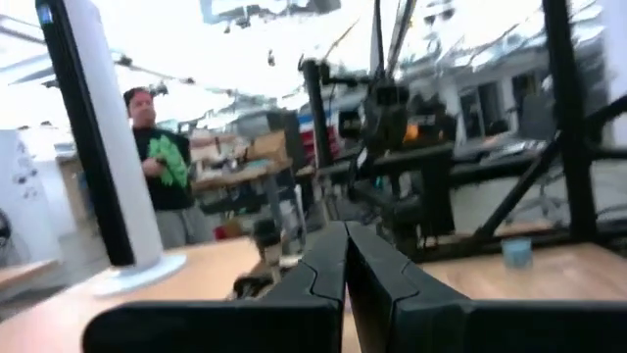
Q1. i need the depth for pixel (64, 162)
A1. 327.2 centimetres.

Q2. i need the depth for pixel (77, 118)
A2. 92.2 centimetres.

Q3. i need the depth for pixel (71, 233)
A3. 326.5 centimetres.

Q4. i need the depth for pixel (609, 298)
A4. 46.6 centimetres.

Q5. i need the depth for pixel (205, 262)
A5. 108.7 centimetres.

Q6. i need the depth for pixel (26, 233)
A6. 308.6 centimetres.

